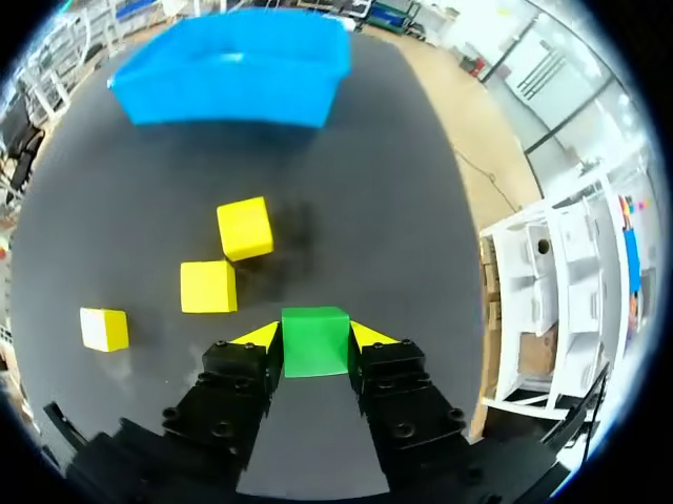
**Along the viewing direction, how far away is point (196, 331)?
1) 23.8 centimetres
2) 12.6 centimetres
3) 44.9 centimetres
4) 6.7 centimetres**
2) 12.6 centimetres

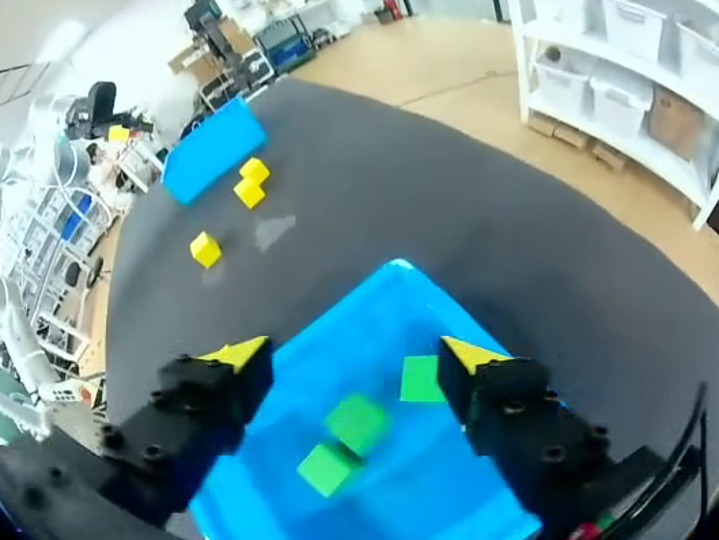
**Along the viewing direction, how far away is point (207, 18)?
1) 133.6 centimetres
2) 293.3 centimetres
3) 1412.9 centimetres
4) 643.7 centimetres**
1) 133.6 centimetres

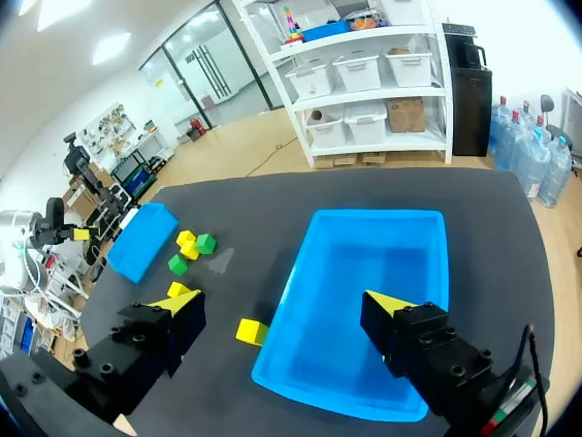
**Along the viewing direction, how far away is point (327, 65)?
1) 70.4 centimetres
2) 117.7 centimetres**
2) 117.7 centimetres

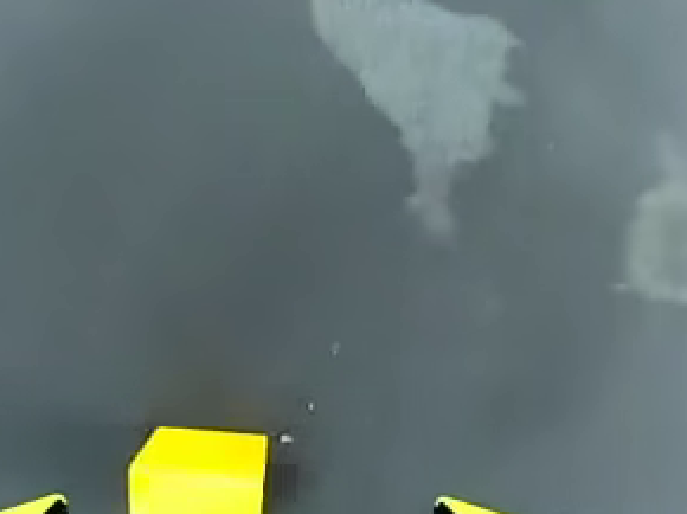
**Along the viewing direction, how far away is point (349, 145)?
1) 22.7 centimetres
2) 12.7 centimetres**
2) 12.7 centimetres

